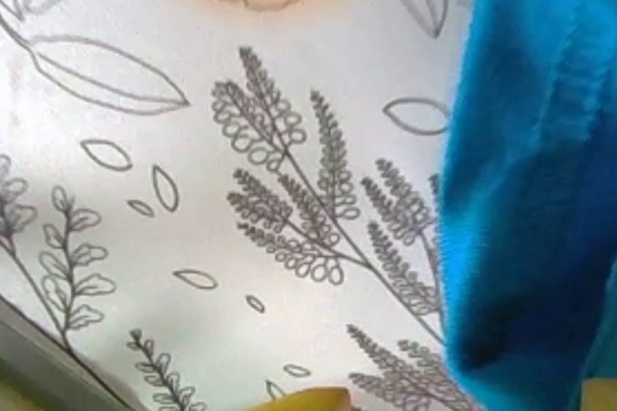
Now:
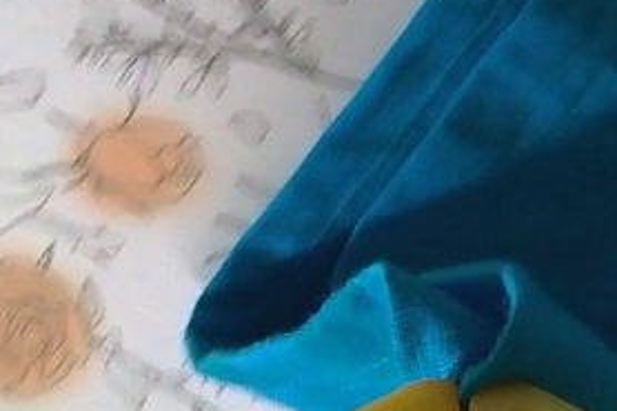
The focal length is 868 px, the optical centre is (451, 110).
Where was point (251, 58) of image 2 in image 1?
out of view
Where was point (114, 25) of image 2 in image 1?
out of view
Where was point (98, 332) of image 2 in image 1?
out of view
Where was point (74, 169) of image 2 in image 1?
out of view
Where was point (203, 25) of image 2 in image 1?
out of view
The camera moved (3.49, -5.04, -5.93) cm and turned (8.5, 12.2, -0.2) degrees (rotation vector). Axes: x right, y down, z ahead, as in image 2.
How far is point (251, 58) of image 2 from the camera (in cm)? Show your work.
In image 1: out of view, so can't triangulate
Depth ≈ 15.4 cm
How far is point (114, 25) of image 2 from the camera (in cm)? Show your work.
In image 1: out of view, so can't triangulate
Depth ≈ 14.9 cm
